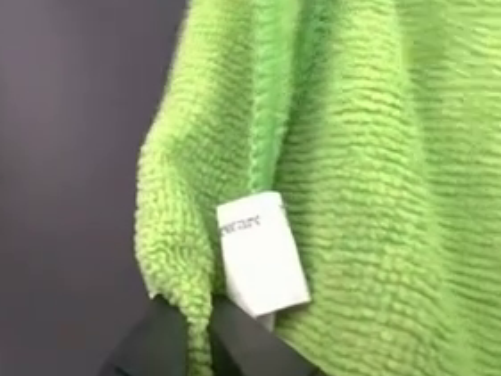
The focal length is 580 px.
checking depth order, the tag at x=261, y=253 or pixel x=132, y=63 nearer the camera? the tag at x=261, y=253
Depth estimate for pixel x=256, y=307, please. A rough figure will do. about 10 cm
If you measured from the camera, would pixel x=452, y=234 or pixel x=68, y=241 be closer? pixel x=452, y=234
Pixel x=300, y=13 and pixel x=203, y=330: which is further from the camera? pixel x=300, y=13
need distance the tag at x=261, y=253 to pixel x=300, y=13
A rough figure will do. about 5 cm
